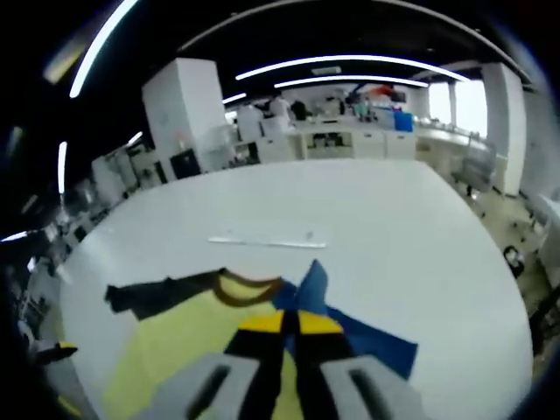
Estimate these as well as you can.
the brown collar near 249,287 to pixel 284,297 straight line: 6 cm.
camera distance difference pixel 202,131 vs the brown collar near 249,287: 211 cm.
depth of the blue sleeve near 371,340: 18 cm.
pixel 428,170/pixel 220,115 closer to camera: Pixel 428,170.
